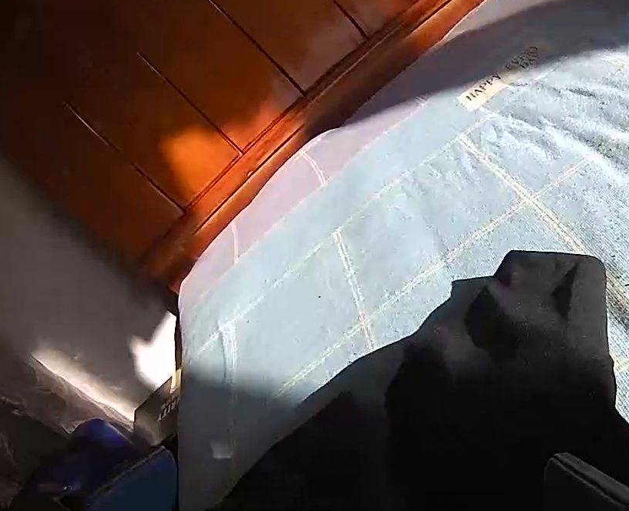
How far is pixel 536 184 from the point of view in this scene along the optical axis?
394mm

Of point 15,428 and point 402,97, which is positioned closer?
point 402,97

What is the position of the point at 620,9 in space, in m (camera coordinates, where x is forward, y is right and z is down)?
(0.490, 0.304, -0.264)

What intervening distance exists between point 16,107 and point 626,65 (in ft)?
2.609

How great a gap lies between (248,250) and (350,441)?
1.380 feet

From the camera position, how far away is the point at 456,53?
0.686m

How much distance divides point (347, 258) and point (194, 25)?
1.515 feet

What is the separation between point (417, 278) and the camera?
1.361 ft

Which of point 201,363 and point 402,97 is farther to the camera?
point 402,97

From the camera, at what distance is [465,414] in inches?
10.05

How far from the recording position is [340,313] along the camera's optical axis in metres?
0.454

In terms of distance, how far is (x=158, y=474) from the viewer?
0.116 m

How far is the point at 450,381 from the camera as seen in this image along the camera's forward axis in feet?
0.890

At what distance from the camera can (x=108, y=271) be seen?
982 mm

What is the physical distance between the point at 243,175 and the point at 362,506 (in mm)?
626

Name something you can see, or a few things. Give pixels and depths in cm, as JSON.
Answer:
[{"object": "wooden headboard", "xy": [243, 25], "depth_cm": 76.5}]

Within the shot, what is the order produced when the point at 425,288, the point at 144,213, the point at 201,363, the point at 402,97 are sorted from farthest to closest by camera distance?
1. the point at 144,213
2. the point at 402,97
3. the point at 201,363
4. the point at 425,288

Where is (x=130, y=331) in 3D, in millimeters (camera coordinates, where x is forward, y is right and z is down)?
(1037, -351, 137)
